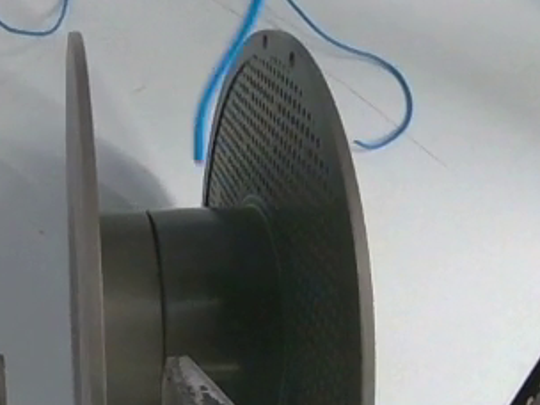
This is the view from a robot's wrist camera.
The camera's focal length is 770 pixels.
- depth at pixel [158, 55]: 40.3 cm.
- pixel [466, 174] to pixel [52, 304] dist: 22.4 cm.
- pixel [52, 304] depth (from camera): 35.6 cm.
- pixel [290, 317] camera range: 22.4 cm.
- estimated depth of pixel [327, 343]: 20.1 cm.
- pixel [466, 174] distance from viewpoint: 43.1 cm.
